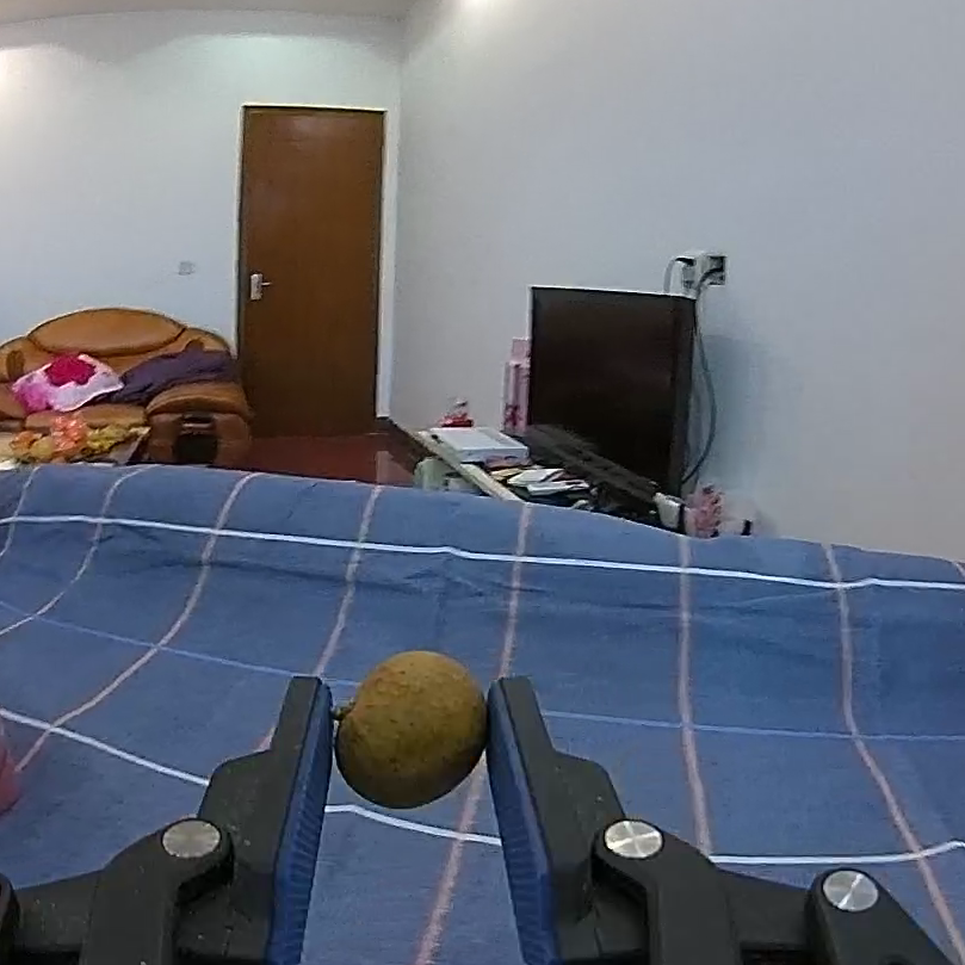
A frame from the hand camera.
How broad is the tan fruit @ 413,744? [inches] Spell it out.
One inch
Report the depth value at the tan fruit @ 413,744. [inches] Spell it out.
Four inches
